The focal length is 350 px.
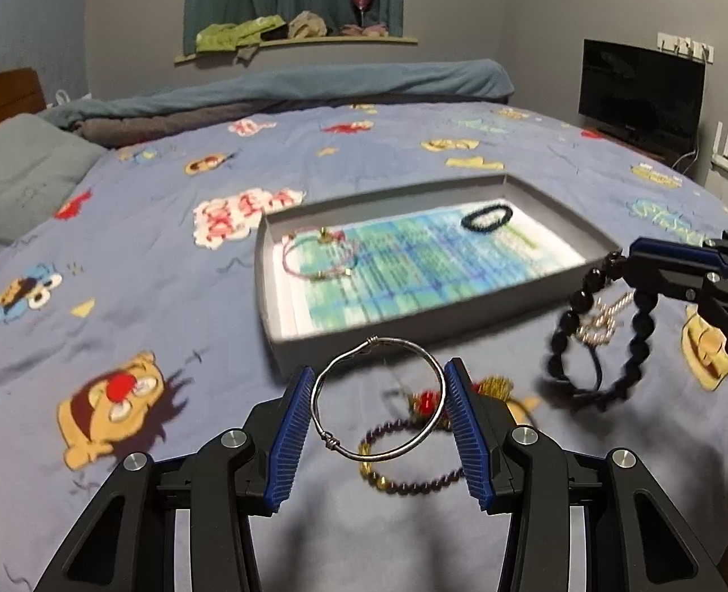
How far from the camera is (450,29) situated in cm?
189.8

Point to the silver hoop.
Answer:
(378, 399)

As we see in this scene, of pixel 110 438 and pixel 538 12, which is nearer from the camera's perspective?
pixel 110 438

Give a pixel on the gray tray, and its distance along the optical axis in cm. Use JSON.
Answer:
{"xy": [437, 316], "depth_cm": 21.1}

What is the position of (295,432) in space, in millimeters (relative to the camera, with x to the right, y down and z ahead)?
(-19, 38, 90)

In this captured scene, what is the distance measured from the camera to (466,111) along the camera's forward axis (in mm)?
957

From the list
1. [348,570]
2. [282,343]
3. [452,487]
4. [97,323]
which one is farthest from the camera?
[97,323]

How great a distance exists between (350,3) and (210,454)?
10.237 feet

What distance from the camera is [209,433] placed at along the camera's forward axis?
176 mm

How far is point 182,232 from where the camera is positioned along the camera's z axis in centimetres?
37.8

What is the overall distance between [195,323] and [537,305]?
0.266 meters

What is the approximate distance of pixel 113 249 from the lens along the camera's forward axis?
353 mm

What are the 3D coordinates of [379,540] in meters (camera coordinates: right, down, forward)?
(0.006, 0.114, 0.133)

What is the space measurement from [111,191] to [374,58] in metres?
2.080

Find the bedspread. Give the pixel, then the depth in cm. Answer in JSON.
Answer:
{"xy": [116, 274], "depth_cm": 31.1}

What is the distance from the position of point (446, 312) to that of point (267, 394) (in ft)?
0.401

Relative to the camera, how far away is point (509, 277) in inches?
11.06

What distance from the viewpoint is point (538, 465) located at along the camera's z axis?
0.202 ft

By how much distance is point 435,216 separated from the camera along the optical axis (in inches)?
14.71

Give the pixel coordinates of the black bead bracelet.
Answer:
[598, 342]

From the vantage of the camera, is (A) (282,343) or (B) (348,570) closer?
(B) (348,570)
